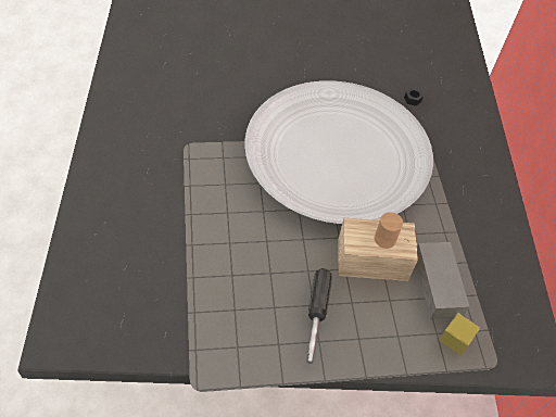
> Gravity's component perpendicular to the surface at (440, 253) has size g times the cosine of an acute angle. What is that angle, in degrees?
Approx. 0 deg.
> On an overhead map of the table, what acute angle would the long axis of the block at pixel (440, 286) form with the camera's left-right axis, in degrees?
Approx. 85 deg.
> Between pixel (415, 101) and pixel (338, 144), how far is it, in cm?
Approx. 16.3 cm.
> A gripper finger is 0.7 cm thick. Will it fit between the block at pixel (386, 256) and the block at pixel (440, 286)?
Yes.
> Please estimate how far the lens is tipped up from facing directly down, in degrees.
Approx. 36 deg.
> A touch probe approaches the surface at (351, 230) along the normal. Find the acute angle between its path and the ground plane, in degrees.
Approx. 90 deg.
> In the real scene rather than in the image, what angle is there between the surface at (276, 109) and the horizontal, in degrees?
Approx. 30 deg.
